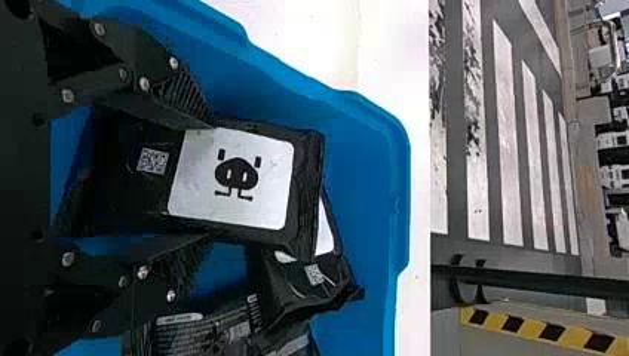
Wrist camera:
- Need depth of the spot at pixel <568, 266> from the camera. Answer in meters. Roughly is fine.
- Around 4.31 meters.
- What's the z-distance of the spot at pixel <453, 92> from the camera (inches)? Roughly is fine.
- Around 93 inches.
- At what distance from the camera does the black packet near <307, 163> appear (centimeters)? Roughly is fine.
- Around 19 centimeters.
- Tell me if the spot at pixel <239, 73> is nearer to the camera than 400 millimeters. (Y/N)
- Y.
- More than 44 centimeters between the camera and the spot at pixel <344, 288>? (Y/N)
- N.
